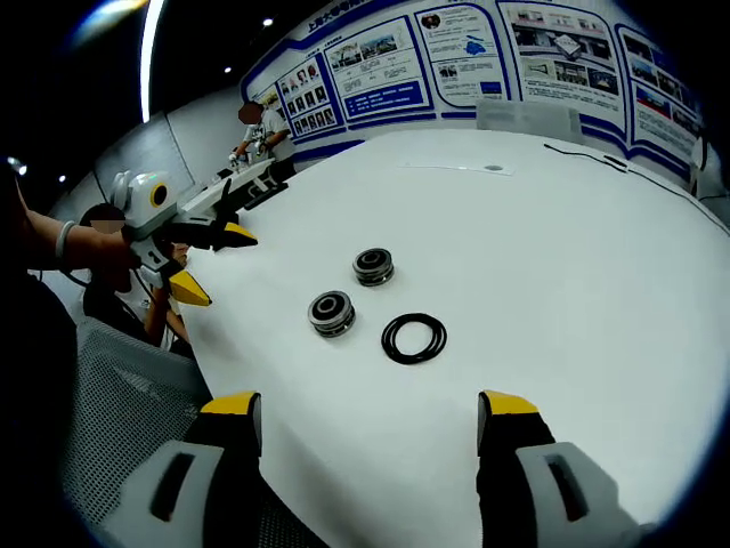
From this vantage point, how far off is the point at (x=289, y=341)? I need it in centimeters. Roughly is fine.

Roughly 22 cm from the viewpoint.

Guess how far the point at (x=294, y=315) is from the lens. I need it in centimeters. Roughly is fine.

Roughly 24 cm.

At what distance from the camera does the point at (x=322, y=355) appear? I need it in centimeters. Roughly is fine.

Around 20 cm.

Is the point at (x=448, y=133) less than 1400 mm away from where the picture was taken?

Yes.

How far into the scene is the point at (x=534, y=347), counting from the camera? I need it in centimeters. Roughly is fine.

Maybe 15 cm.

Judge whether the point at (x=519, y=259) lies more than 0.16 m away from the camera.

Yes.

